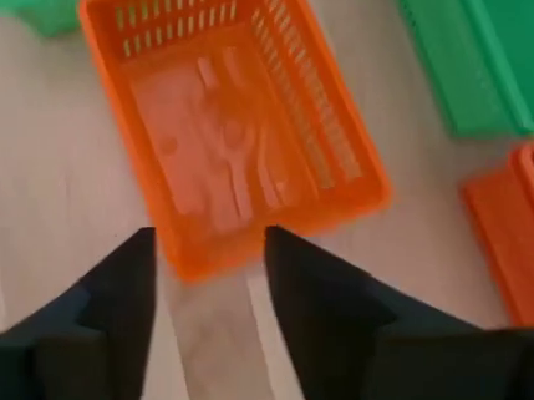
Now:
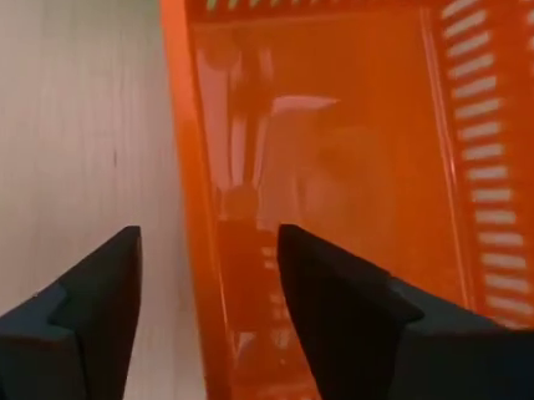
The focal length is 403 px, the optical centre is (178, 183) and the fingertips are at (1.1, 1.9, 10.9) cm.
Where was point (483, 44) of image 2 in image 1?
[272, 44]
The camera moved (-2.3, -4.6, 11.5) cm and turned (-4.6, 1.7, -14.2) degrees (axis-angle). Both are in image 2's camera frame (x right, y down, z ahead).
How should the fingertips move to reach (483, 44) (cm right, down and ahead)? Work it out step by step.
Same point in image 1: (272, 44)
Lens distortion: small
Without the rotation = (272, 44) rotated by (4.6, -1.7, 14.2) degrees = (298, 35)
Disparity in x = 298 - 483 = -185 px
Pixels from centre = 298 - 178 = 120 px
Depth = (focal length * move right - pixels from centre * move ahead) / disparity = (403 * (-2.3) - 120 * 11.5) / (-185) = (-926.9 - 1380) / (-185) = -2306.9 / (-185) = 12.5 cm
Right of the camera ~ 9.6 cm
Down from the camera ~ -4.4 cm
From the fingertips = (right, down, depth) - fingertips = (9.6, -4.4, 12.5) - (1.1, 1.9, 10.9) = (8.5, -6.3, 1.6) cm
If I closed now, would that point be between the fingertips? no
